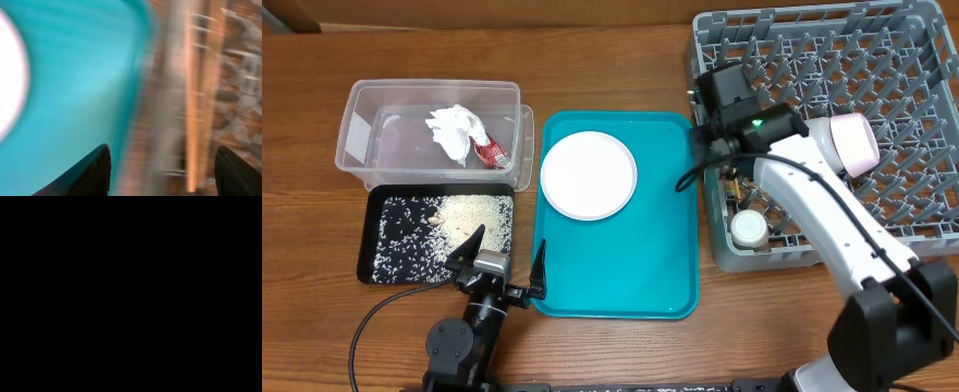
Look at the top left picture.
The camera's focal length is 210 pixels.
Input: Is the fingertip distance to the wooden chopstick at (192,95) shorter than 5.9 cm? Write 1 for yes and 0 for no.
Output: 0
